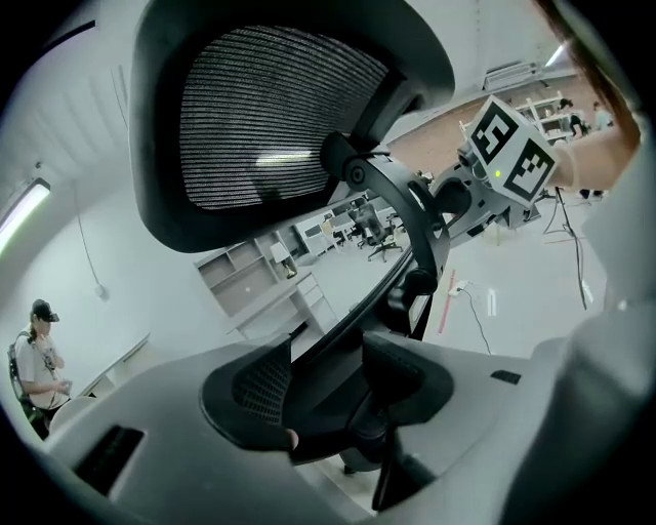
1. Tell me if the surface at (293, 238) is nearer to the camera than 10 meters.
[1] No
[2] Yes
2
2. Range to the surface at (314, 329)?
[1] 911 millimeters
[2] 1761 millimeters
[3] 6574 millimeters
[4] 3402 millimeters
2
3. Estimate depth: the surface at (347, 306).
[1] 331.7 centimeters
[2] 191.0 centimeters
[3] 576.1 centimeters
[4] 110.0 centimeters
2
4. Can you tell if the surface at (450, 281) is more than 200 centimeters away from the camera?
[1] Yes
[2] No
2
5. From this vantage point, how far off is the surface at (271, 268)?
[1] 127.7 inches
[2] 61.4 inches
2
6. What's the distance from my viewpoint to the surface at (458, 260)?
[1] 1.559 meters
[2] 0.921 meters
1
